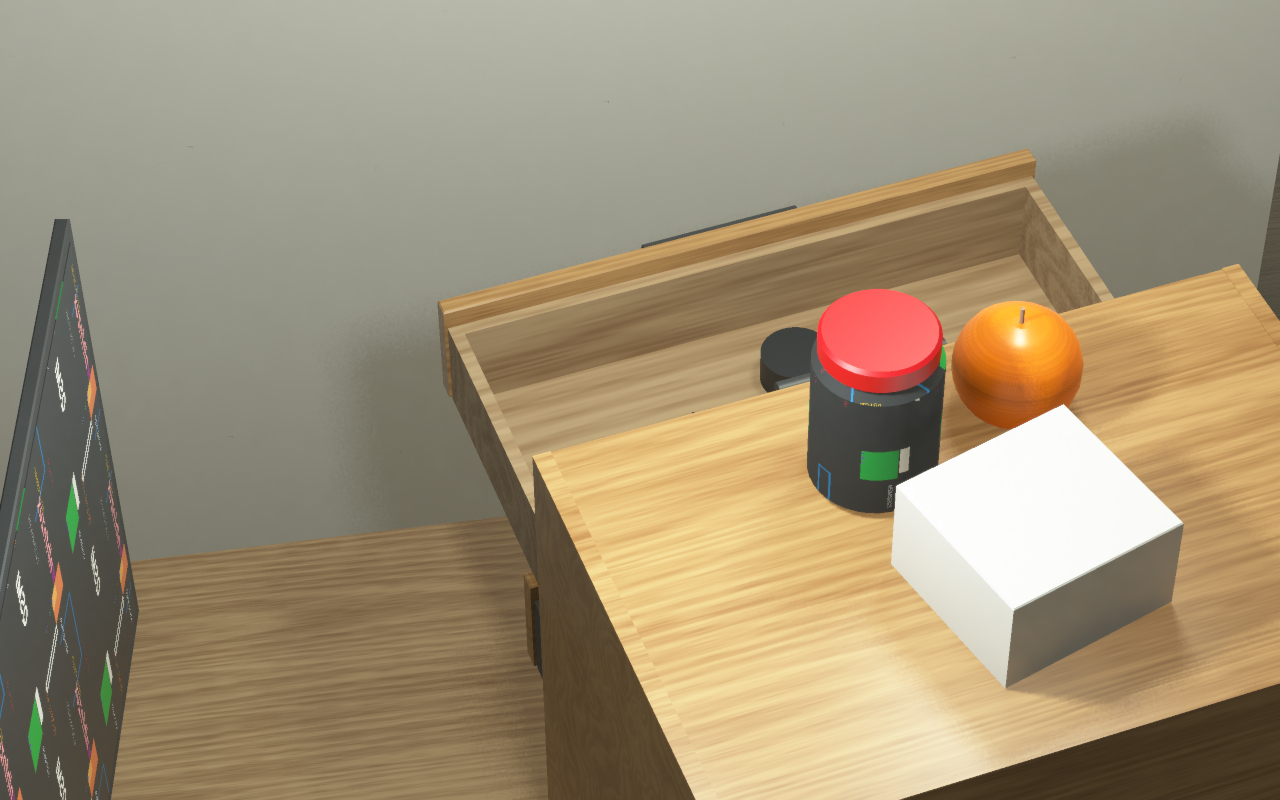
- camera depth of the box @ (1035, 544): 1.7 meters.
- pixel (928, 165) vs the jar @ (874, 398) farther: Pixel (928, 165).
- closest between pixel (834, 556) and pixel (954, 274): Pixel (834, 556).
- 3D dist the jar @ (874, 398) to pixel (954, 274): 0.4 meters.
- camera range to pixel (1125, 628): 1.7 meters.
- pixel (195, 575) observed depth: 2.2 meters.
